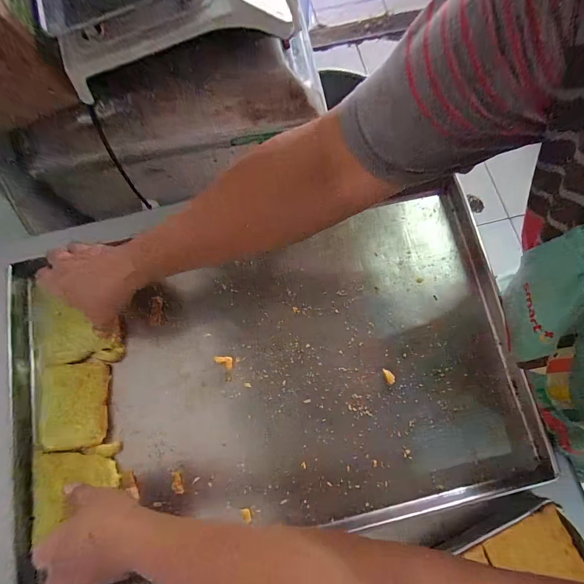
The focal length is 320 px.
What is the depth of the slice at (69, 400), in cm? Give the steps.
Edge pixels: (74, 363), (73, 450)
Physical span ≈ 10.6 cm
Span in the image = √((74 - 73)² + (450 - 363)²) = 87 px
Depth = focal length × physical span / span in the image = 320 × 10.6 / 87 = 39.0 cm
